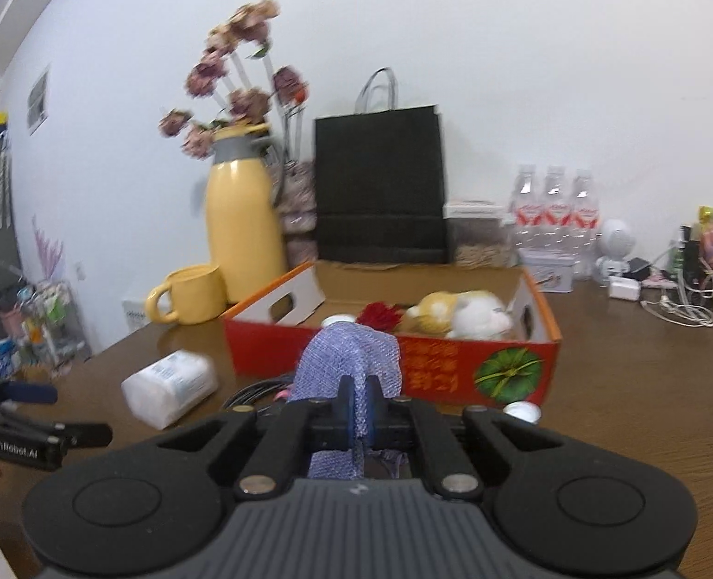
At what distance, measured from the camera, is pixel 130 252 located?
1.062 m

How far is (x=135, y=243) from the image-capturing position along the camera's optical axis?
3.414ft

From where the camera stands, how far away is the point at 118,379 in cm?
35.6

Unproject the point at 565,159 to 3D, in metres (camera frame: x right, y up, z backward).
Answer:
(0.423, 0.269, -0.573)

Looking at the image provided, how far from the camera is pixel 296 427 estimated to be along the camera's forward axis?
7.6 cm

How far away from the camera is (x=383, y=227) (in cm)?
63.8

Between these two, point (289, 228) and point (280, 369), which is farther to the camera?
point (289, 228)

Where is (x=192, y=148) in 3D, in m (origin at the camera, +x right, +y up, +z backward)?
(-0.318, 0.274, -0.577)

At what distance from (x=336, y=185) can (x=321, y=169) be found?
1.73 inches

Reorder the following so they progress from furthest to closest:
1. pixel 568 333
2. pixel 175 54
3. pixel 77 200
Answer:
pixel 77 200, pixel 175 54, pixel 568 333

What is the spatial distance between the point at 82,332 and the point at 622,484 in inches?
80.13

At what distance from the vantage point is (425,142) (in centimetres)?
55.8

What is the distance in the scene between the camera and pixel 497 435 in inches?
2.79

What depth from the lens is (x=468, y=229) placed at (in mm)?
579

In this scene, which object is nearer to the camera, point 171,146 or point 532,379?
point 532,379

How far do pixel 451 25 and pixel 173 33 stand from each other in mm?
822

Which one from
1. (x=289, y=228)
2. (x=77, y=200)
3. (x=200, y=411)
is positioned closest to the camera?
(x=200, y=411)

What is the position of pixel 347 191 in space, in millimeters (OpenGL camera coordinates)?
(-17, 187, -644)

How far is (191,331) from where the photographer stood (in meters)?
0.485

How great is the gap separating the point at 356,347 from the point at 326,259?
0.576 metres

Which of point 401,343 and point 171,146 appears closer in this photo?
point 401,343

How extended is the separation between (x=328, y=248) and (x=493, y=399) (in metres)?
0.484

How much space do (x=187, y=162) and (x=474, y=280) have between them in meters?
0.847
